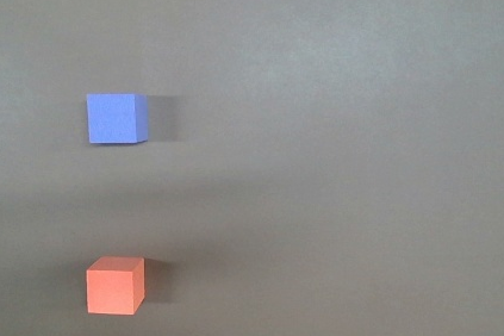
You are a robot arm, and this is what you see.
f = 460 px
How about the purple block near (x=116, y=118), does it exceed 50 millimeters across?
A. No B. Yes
B
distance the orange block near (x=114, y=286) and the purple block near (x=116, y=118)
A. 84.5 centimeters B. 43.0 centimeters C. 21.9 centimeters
C
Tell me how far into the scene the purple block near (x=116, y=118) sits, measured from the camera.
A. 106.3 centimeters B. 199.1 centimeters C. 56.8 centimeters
C
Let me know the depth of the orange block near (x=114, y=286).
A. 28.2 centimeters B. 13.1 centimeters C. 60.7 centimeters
C
